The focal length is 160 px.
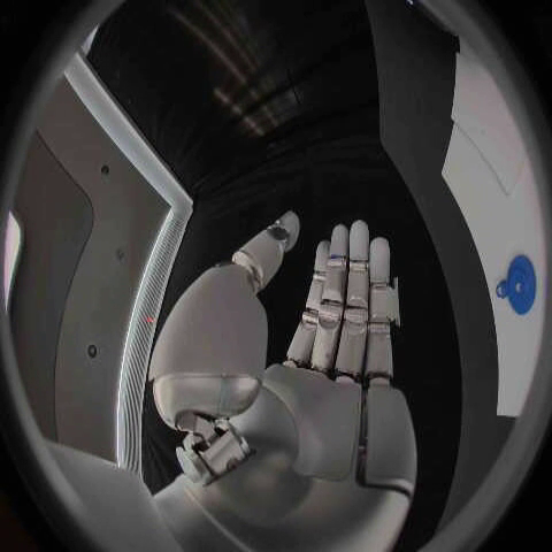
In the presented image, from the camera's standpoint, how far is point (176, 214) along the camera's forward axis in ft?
4.619

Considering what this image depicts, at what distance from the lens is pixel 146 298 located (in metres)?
1.129

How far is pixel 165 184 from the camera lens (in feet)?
4.104

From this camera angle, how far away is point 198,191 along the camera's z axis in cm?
149.6

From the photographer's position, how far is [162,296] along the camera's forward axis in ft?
4.127

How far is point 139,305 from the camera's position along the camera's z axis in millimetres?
1073

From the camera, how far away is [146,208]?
3.705 feet
